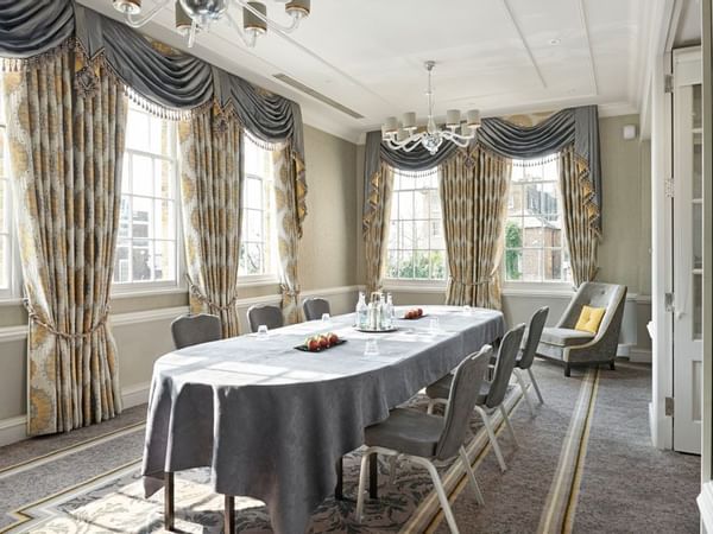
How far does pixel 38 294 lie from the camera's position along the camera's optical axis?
3.69 m

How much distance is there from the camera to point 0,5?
130 inches

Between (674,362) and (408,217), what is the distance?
15.4 feet

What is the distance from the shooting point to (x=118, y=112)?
165 inches

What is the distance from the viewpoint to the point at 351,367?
2504mm

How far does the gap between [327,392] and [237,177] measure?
3586 millimetres

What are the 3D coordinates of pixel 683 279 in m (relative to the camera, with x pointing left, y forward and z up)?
(-2.02, 3.38, -0.08)

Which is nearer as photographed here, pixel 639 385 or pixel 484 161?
pixel 639 385

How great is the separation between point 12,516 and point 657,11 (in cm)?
454

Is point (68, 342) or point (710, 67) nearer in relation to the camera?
point (710, 67)

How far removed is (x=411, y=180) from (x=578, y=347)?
330 cm

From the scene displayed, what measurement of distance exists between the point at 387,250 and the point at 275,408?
5841mm

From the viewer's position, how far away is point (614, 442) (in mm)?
3643

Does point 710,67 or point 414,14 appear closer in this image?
point 710,67

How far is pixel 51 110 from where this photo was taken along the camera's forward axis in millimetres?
3699

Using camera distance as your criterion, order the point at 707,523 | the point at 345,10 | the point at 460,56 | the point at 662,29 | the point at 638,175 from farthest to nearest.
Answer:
the point at 638,175, the point at 460,56, the point at 345,10, the point at 662,29, the point at 707,523

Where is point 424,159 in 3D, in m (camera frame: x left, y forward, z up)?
(-0.91, 7.28, 1.43)

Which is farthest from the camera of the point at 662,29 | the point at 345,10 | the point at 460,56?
the point at 460,56

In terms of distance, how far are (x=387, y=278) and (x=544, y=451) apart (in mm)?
4540

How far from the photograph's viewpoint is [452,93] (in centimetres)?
600

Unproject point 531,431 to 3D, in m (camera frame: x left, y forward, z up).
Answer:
(-1.24, 3.86, -1.16)

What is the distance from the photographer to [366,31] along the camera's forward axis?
4379 mm

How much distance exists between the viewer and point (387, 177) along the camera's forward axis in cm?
765
